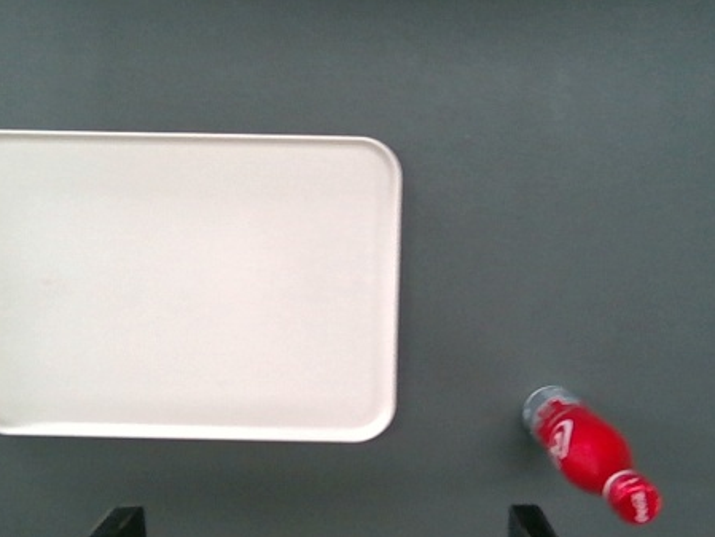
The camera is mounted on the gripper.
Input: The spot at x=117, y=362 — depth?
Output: 540 millimeters
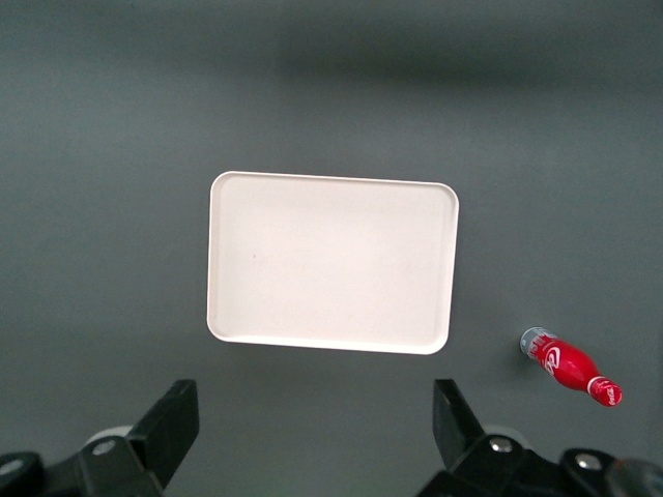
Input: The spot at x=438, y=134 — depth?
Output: 601 millimeters
